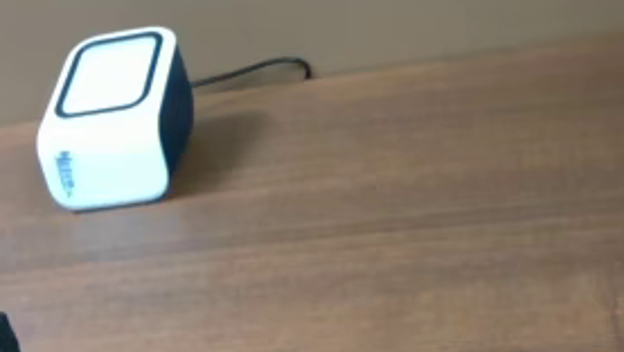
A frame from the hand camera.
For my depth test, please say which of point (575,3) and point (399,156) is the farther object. point (575,3)
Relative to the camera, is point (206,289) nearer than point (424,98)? yes
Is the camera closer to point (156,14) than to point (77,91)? no
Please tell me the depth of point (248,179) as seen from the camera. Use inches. approx. 20.4 inches
